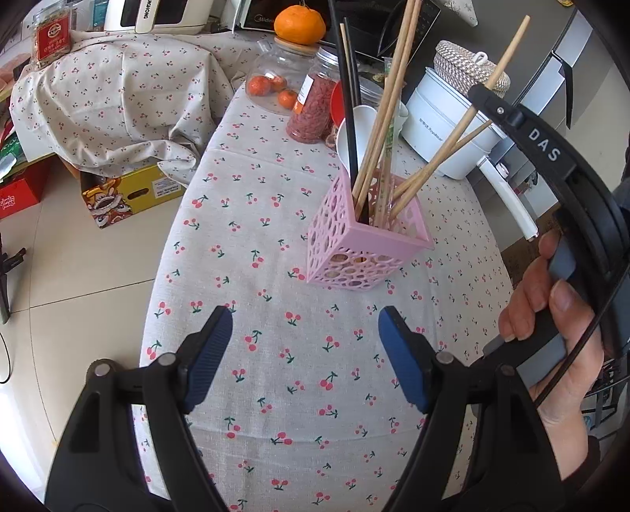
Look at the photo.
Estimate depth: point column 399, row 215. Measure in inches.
about 8.3 inches
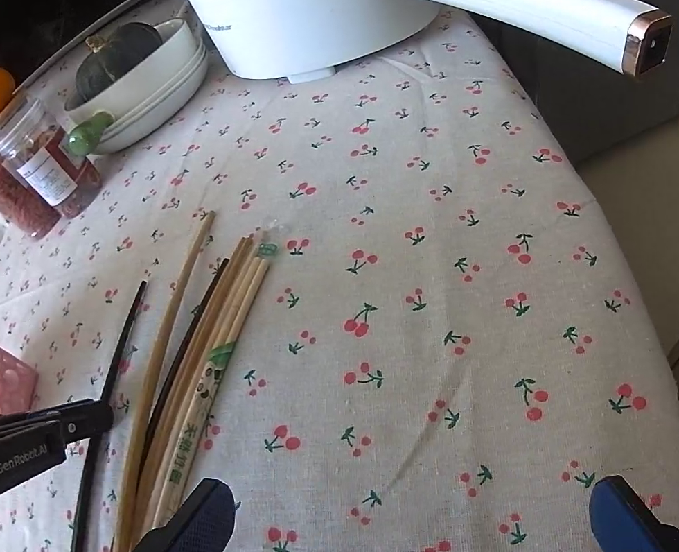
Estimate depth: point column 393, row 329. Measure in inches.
about 7.6 inches
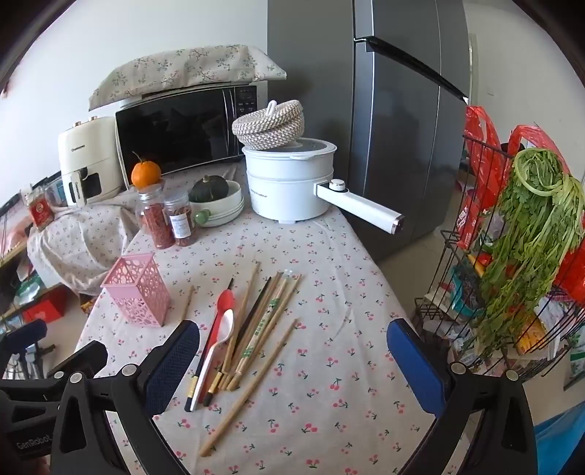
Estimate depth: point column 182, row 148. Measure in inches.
about 22.2 inches
